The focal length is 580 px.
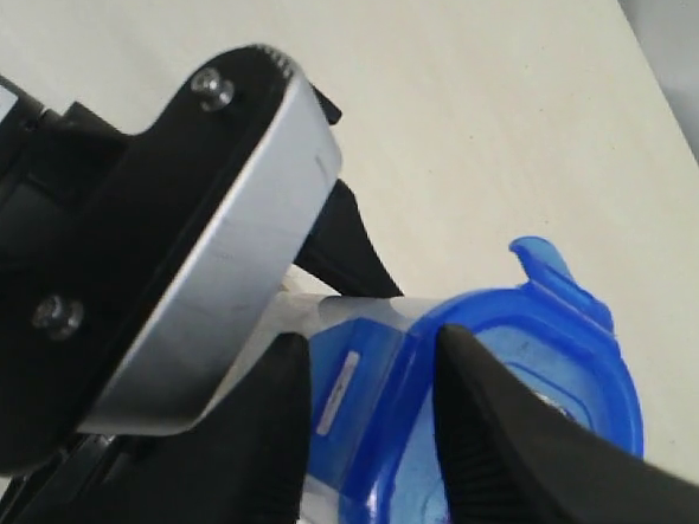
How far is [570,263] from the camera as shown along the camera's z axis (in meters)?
0.39

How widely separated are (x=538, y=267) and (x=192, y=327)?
8.8cm

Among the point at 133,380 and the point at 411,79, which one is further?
the point at 411,79

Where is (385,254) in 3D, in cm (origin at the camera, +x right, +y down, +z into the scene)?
(2.0, -0.4, 31.5)

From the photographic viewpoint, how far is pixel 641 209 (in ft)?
1.38

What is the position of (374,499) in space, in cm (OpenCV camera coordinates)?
(0.5, 4.6, 11.6)

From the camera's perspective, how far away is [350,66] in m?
0.30

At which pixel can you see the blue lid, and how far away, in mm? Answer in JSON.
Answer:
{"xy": [550, 349], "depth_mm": 146}

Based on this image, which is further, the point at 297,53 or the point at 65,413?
the point at 297,53

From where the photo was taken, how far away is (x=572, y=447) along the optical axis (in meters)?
0.07

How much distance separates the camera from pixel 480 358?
3.94 inches

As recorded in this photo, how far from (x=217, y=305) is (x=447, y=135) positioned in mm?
257

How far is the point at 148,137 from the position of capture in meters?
0.10

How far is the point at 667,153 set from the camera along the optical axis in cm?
43.0

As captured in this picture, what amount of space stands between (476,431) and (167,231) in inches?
2.15

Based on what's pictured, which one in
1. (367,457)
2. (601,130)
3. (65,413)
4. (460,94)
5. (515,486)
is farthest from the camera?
(601,130)

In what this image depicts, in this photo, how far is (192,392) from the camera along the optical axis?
0.333 feet

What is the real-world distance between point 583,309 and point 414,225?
179mm
